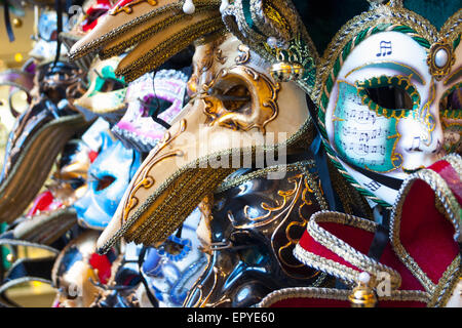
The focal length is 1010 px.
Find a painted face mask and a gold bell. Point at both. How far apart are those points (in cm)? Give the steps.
Painted face mask: at (217, 124), depth ≈ 117.1 cm
Gold bell: at (362, 293), depth ≈ 94.7 cm
Gap in the image plane ≈ 21.9 cm
Depth gap = 117.1 − 94.7 = 22.4 cm
Total distance = √(gap in the image plane² + depth gap²) = √(21.9² + 22.4²) = 31.3 cm
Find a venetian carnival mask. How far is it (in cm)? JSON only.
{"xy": [256, 236], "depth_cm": 116.3}
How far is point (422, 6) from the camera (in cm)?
104.1
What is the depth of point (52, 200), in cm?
169.4
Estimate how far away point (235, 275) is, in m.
1.175
